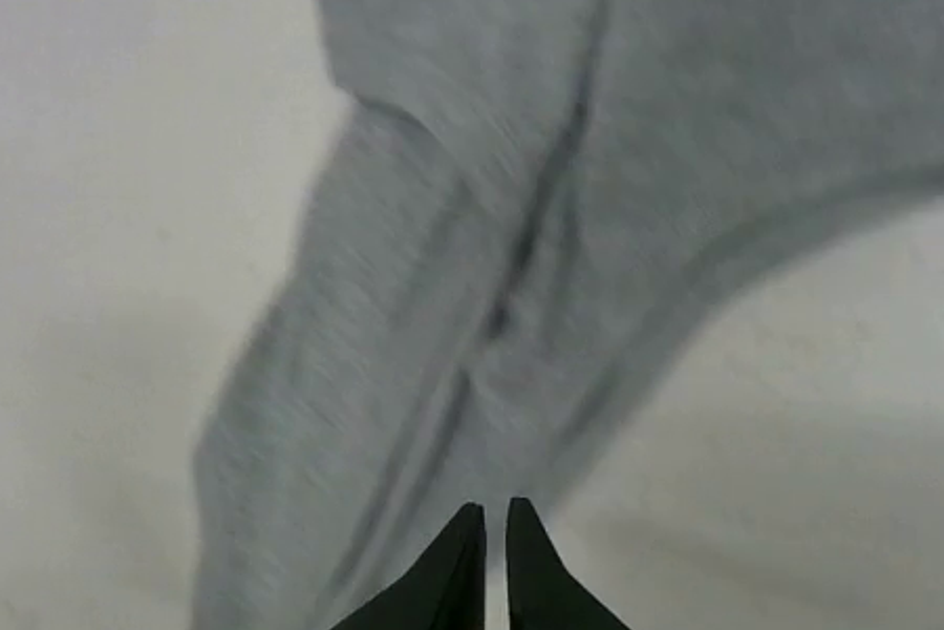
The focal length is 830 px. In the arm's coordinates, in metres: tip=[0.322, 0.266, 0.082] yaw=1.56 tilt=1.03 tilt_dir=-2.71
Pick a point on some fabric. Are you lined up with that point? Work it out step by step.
Fabric: at (626, 106)
Where the gripper would land if lowered straight down: (648, 494)
Gap right in the picture ≈ -0.001 m
Gap up in the picture ≈ 0.092 m
Picture right, in the arm's axes = (cos(yaw), sin(yaw)) = (cos(1.56), sin(1.56)) = (0.011, 1.000)
Picture up, in the arm's axes = (-sin(yaw), cos(yaw)) = (-1.000, 0.011)
Move = gap right * picture right + gap up * picture up = -0.001 * (0.011, 1.000) + 0.092 * (-1.000, 0.011) = (-0.092, 0.000) m
Target = tip + move = (0.322, 0.266) + (-0.092, 0.000) = (0.230, 0.266) m
Distance to move = sqrt((-0.092)^2 + 0.000^2) = 0.092 m
Lined up (within 0.02 m)? 0.092 >= 0.02, so no
